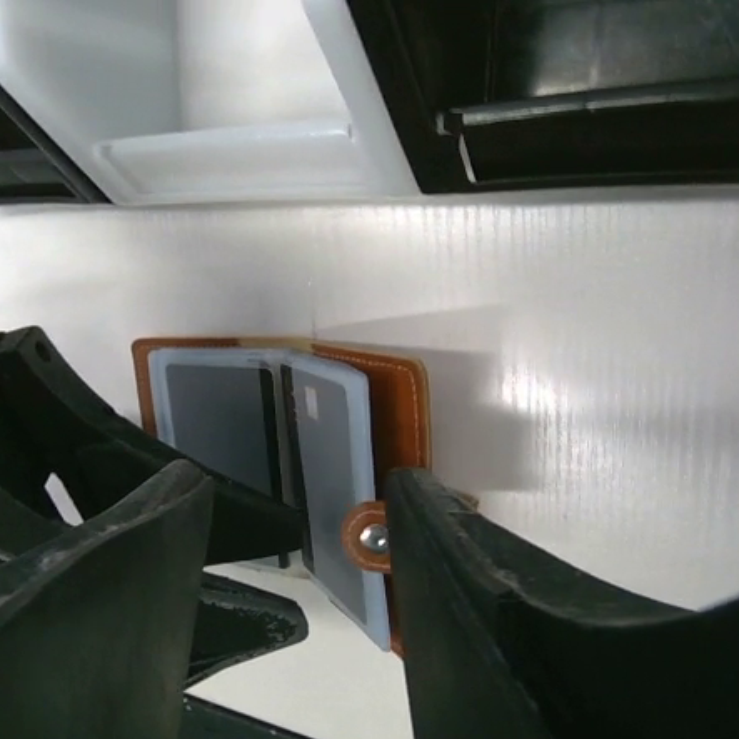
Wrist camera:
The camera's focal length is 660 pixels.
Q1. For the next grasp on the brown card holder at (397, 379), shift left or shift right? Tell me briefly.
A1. right

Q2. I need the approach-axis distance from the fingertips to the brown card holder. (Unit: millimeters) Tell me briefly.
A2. Around 60 mm forward.

